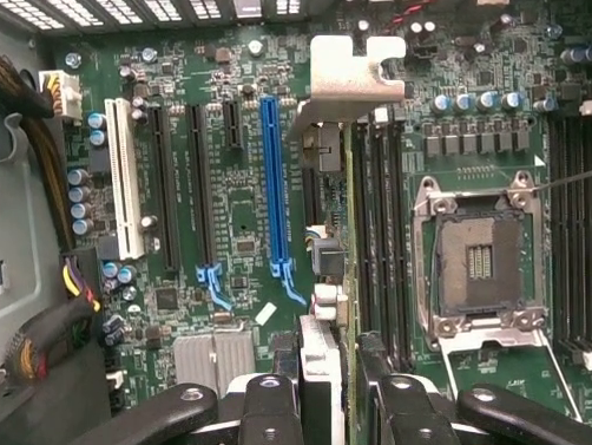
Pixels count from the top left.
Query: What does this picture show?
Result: A black gripper is holding a circuit card with a metal bracket over a green computer motherboard inside a case.
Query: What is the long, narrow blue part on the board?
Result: An expansion card slot
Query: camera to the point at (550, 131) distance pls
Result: 26.4 cm
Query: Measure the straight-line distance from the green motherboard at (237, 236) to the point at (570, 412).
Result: 22.9 cm
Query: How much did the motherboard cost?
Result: The photo can't tell me its price.
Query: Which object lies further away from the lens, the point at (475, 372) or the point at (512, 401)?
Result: The point at (475, 372)
